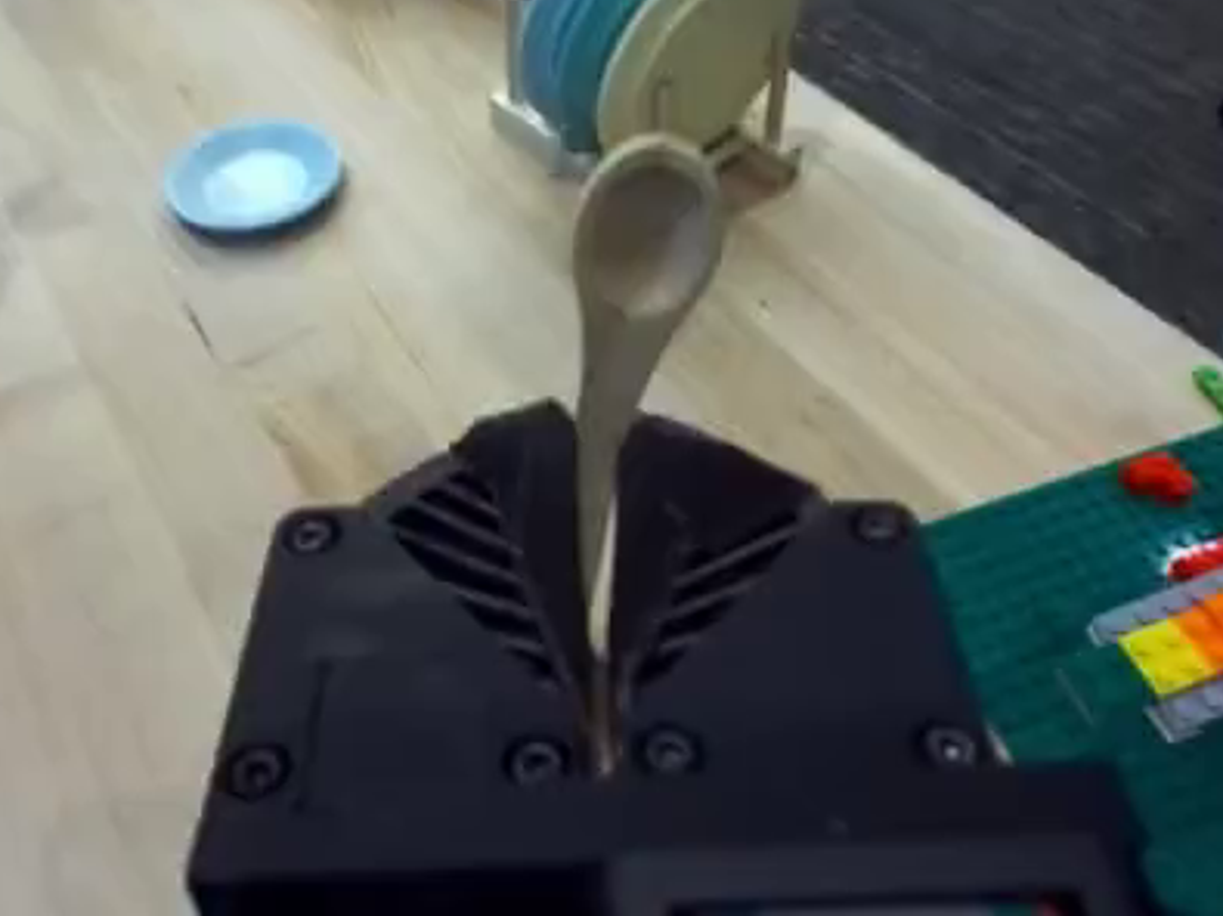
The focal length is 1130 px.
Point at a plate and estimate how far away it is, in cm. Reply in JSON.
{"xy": [252, 174], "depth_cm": 51.9}
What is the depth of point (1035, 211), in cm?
184.4
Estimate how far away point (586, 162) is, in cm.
50.3
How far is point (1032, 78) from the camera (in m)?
2.097
